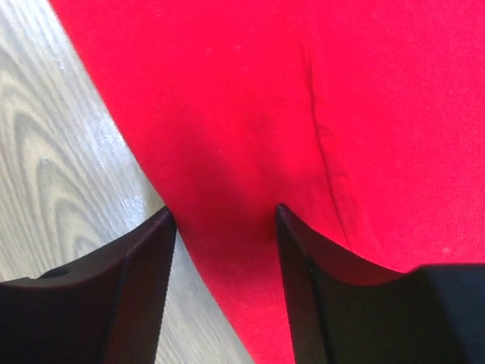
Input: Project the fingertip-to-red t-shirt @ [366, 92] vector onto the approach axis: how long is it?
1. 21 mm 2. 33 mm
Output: 2.
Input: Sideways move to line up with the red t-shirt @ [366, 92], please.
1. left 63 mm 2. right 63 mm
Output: 2.
